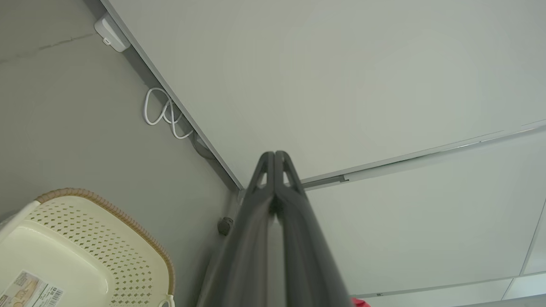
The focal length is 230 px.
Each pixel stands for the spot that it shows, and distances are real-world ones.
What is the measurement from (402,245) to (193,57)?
4.016ft

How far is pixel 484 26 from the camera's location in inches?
20.47

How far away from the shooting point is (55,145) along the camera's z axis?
18.19 inches

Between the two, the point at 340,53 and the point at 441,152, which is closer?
the point at 340,53

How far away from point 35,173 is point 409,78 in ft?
2.925

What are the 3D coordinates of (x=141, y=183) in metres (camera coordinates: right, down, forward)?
(-0.352, 0.080, 0.623)

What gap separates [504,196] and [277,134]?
947 millimetres

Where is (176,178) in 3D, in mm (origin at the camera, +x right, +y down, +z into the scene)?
(-307, 81, 739)

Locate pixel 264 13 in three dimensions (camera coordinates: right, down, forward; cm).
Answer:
(-2.0, -35.2, 55.2)

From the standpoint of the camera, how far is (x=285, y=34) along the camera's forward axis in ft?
1.897

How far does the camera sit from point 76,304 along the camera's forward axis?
0.408m

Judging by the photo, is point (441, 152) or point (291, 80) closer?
point (291, 80)

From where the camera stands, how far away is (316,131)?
2.482ft

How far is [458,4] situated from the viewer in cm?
49.9

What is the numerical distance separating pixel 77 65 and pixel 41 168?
26.8cm

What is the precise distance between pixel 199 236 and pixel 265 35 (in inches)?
25.56

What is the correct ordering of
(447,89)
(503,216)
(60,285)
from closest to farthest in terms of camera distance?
(60,285) → (447,89) → (503,216)

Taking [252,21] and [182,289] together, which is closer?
[252,21]

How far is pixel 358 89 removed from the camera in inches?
25.74

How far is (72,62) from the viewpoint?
535 mm

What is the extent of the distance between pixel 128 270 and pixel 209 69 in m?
0.526

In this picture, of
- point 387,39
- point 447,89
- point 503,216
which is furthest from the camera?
point 503,216

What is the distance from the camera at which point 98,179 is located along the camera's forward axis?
1.721 feet
